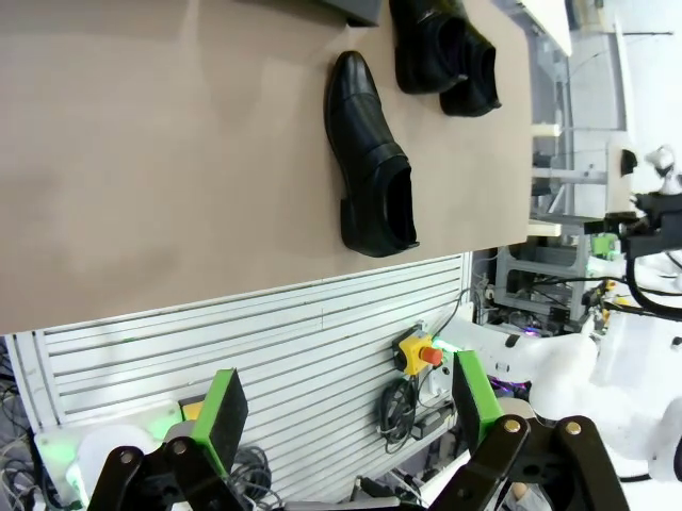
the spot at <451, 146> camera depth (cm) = 68
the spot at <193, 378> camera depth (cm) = 55
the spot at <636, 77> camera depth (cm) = 269
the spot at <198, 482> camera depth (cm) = 8
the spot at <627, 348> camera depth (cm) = 232
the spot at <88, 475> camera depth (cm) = 38
